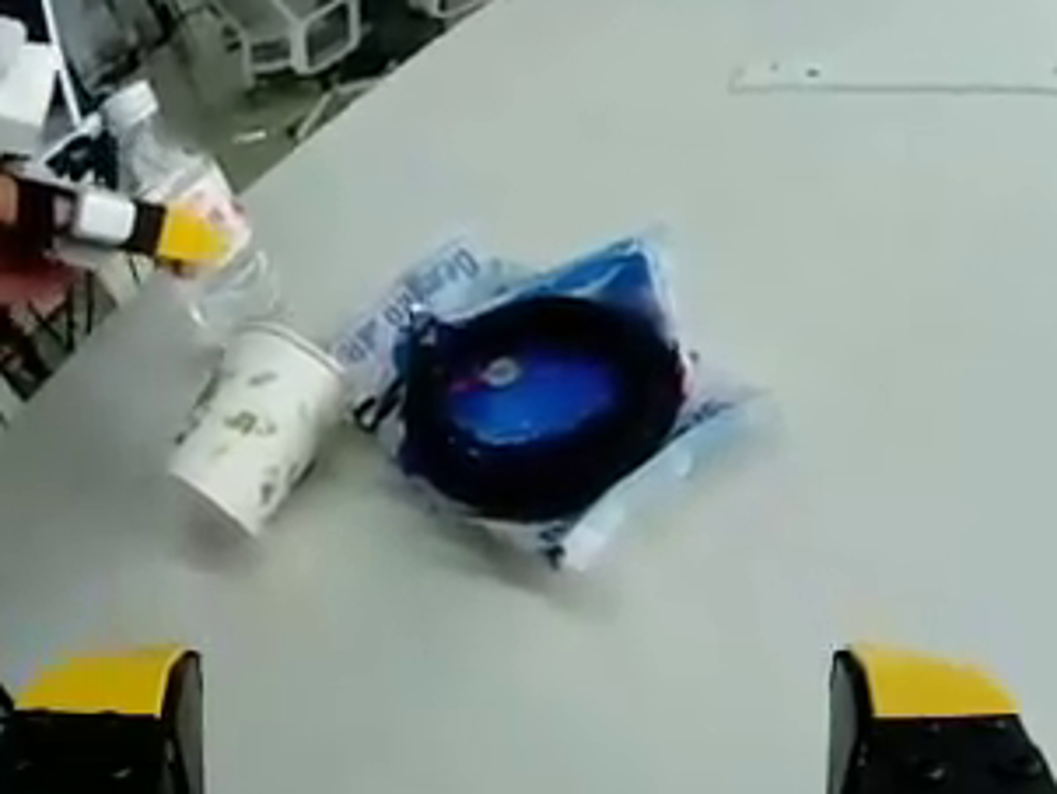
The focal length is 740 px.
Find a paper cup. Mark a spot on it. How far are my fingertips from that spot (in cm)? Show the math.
Where the fingertips would meet: at (558, 630), depth ≈ 12.8 cm
Paper cup: at (257, 428), depth ≈ 29.6 cm
Ahead = object depth - fingertip depth = 29.6 - 12.8 = 16.8 cm
Right of the fingertips ≈ -11.1 cm
Down from the fingertips ≈ -1.4 cm
Distance = √(ahead² + right² + down²) = √(16.8² + (-11.1)² + (-1.4)²) = 20.2 cm
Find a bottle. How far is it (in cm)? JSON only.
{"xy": [232, 295], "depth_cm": 42.3}
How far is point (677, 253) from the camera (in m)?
0.37
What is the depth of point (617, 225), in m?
0.41
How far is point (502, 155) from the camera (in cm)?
54.5
